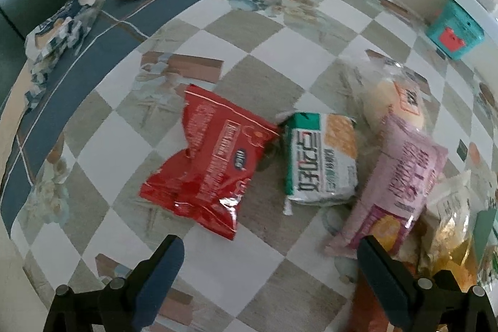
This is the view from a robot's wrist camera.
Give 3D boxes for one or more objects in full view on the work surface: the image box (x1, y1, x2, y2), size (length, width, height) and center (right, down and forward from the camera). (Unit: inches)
red snack packet: [140, 85, 279, 240]; [3.3, 2.7, 1.5]; [-1.1, -0.2, 5.8] in

